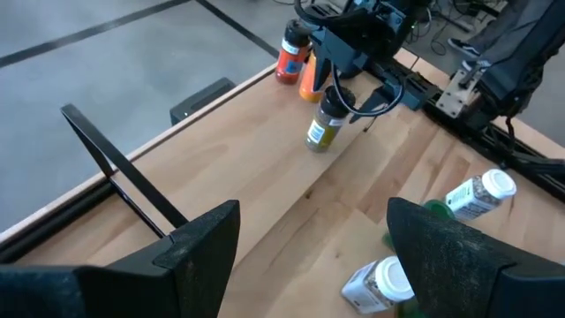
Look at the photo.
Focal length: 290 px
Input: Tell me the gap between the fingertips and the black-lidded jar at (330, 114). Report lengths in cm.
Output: around 29.4 cm
